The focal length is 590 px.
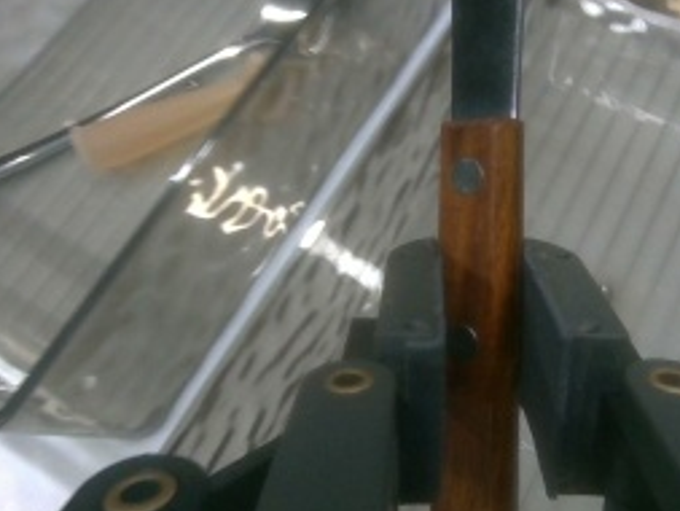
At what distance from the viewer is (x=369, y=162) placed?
15.5 centimetres

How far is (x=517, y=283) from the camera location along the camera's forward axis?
8.1cm

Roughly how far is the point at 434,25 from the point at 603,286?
0.439 feet

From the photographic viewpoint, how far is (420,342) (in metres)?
0.065

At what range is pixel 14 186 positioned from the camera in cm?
25.9

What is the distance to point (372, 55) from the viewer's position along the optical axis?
21.8 cm

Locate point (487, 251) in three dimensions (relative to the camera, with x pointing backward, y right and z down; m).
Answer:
(-0.079, 0.020, -0.001)

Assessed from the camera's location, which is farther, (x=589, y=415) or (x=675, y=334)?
(x=675, y=334)

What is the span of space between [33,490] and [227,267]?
10.3 centimetres

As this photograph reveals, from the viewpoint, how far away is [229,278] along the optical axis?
0.206 meters

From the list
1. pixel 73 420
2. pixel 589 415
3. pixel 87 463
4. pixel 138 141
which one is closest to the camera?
pixel 589 415

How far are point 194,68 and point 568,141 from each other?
16.2cm

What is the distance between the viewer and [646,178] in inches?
8.43

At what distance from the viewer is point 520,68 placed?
0.080 meters

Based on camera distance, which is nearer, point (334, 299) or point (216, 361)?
point (334, 299)

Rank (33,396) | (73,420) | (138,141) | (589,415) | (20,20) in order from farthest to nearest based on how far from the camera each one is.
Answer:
1. (20,20)
2. (138,141)
3. (73,420)
4. (33,396)
5. (589,415)

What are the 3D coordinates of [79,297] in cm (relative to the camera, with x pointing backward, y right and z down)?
(-23.6, -9.7, 1.6)

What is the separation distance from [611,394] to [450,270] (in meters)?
0.027

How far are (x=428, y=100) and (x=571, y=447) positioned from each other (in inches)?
4.96

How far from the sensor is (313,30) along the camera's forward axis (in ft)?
0.577

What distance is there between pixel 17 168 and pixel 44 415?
0.142 m

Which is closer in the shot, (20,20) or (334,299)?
(334,299)

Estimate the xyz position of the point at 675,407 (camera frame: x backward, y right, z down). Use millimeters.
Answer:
(-57, 35, 16)
